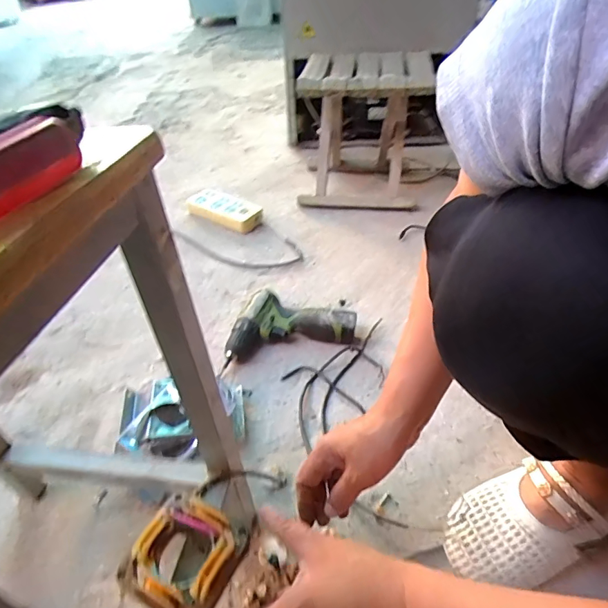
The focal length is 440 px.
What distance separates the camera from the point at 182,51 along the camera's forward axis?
231.3 cm

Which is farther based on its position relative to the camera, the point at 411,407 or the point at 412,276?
the point at 412,276

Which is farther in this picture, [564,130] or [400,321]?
[400,321]

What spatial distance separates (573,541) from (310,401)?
34.7cm

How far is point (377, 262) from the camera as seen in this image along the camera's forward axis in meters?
0.90

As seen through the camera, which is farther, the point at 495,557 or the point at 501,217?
the point at 495,557

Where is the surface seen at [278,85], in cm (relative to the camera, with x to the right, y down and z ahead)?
(-10.9, -94.2, 187.7)

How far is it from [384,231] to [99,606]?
32.09 inches

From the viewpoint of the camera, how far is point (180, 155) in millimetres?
1321

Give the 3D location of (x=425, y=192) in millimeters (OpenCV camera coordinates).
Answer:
(308, -282, 1099)

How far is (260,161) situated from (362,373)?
844 millimetres

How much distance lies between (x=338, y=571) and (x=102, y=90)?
1912 millimetres

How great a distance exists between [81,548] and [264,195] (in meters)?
0.86

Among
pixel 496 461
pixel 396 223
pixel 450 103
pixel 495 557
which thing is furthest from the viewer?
pixel 396 223

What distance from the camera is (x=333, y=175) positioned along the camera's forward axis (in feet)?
3.85

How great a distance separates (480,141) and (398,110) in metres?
0.84

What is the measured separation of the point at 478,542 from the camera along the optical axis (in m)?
0.45

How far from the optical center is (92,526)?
514 millimetres

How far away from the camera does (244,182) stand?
1.19 m

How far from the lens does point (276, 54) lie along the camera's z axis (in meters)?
2.27

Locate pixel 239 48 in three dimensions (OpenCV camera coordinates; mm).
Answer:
(-355, -1401, 2392)

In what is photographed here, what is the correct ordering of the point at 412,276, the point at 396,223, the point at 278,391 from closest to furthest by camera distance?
the point at 278,391, the point at 412,276, the point at 396,223

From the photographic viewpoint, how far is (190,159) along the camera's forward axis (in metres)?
1.29
